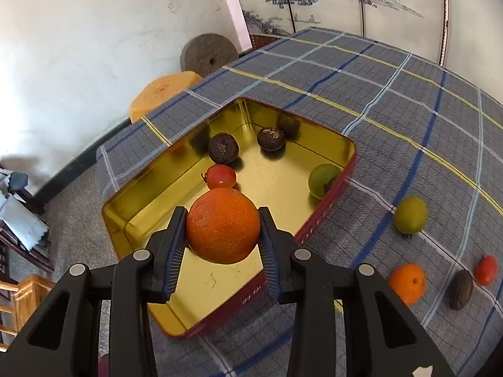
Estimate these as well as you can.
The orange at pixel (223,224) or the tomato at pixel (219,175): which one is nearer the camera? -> Pretty sure it's the orange.
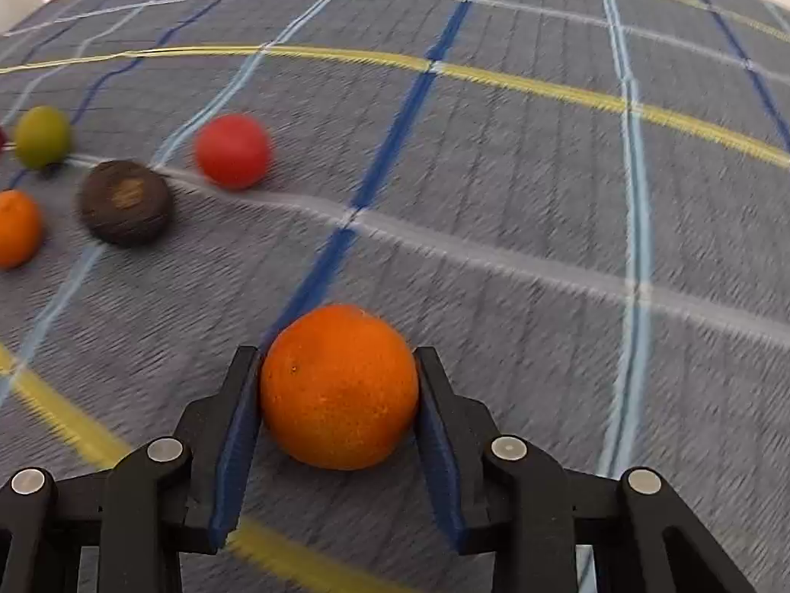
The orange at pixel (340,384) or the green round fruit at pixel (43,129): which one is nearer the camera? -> Pretty sure it's the orange.
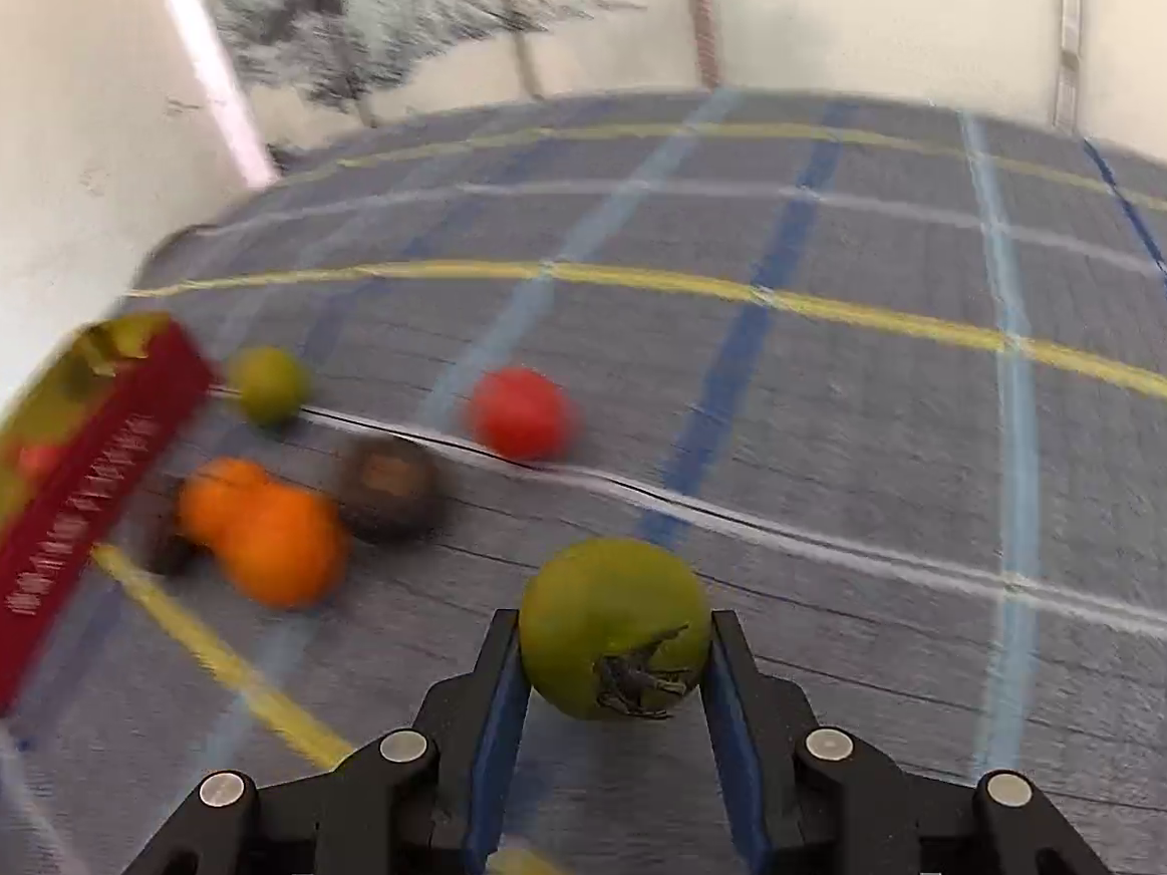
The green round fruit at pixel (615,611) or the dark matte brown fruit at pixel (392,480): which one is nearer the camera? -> Pretty sure it's the green round fruit.
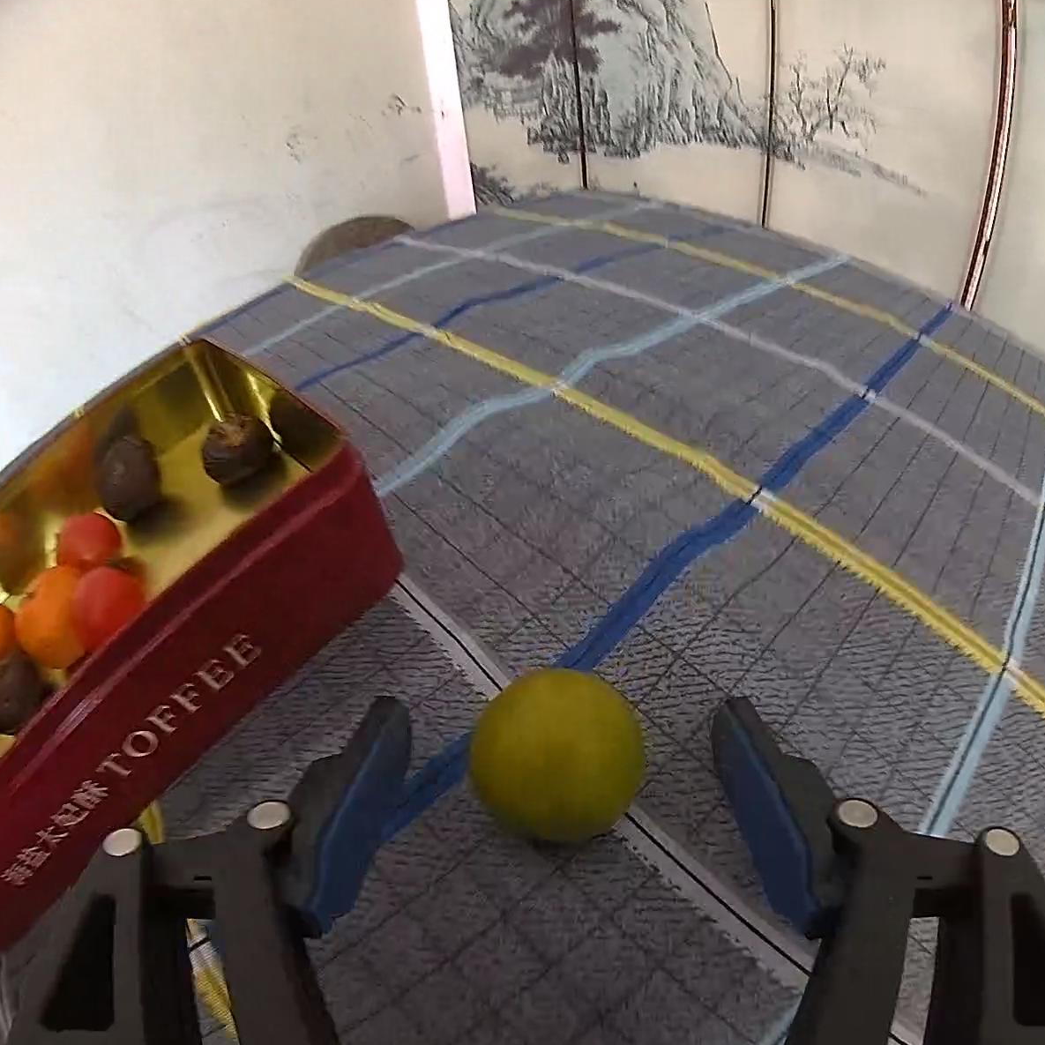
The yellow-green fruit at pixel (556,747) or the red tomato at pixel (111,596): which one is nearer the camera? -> Pretty sure it's the yellow-green fruit.
